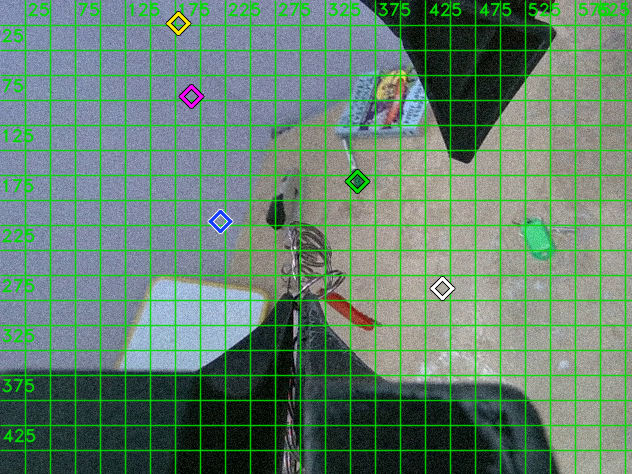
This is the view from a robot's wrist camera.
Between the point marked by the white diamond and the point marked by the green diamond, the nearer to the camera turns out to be the point marked by the white diamond.
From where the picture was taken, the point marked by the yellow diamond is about 764 millimeters away.
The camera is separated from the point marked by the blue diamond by 816 millimeters.
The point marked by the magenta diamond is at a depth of 817 millimeters.
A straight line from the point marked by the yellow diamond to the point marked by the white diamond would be 727 millimeters long.
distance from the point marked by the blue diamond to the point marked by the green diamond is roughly 337 millimeters
